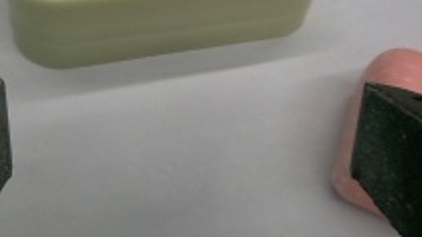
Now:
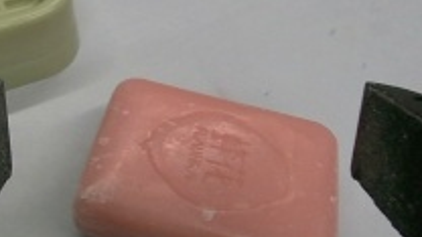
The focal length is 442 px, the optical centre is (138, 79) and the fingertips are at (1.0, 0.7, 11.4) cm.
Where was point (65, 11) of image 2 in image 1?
out of view
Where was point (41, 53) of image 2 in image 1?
[277, 12]
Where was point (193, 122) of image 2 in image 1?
out of view
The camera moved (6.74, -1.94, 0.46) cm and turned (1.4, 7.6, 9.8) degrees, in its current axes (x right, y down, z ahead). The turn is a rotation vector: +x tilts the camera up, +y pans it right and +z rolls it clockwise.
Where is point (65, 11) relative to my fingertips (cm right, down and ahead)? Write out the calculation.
Same point in image 1: out of view, so can't triangulate
Estimated depth ≈ 17.0 cm
Right of the camera = (x - centre x) * depth / focal length = (65 - 138) * 17.0 / 442 = -2.8 cm
Down from the camera = (y - centre y) * depth / focal length = (11 - 79) * 17.0 / 442 = -2.6 cm
From the fingertips = (right, down, depth) - fingertips = (-2.8, -2.6, 17.0) - (1.0, 0.7, 11.4) = (-3.8, -3.3, 5.6) cm
Would closing now pinch that exact spot? no
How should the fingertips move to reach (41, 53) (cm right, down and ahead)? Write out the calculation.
Same point in image 1: (277, 12)
Lens distortion: small
With the camera's turn undone = (277, 12) rotated by (-1.4, -7.6, -9.8) degrees = (203, 8)
Parallax in x = 203 - 41 = 162 px
Pixels from centre = 203 - 138 = 65 px
Depth = (focal length * move right - pixels from centre * move ahead) / parallax = (442 * 6.74 - 65 * 0.46) / 162 = (2979.08 - 29.9) / 162 = 2949.18 / 162 = 18.2 cm
Right of the camera = (x - centre x) * depth / focal length = (41 - 138) * 18.2 / 442 = -4.0 cm
Down from the camera = (y - centre y) * depth / focal length = (53 - 79) * 18.2 / 442 = -1.1 cm
From the fingertips = (right, down, depth) - fingertips = (-4.0, -1.1, 18.2) - (1.0, 0.7, 11.4) = (-5.0, -1.8, 6.8) cm
Would closing now pinch that exact spot? no
